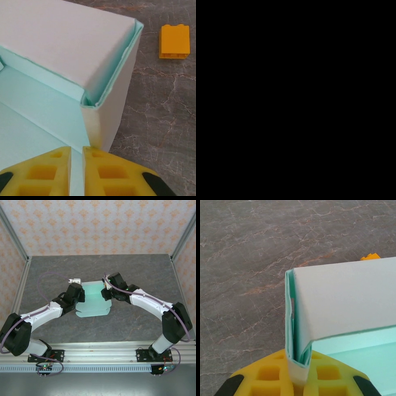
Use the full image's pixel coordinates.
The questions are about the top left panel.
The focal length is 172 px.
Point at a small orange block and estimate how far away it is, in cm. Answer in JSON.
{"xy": [174, 41], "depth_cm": 21.0}
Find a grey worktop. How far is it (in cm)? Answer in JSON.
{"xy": [162, 130], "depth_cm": 20.3}
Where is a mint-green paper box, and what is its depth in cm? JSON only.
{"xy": [44, 34], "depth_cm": 7.0}
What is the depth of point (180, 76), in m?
0.21
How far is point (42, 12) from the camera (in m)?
0.08
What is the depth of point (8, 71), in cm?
19.7
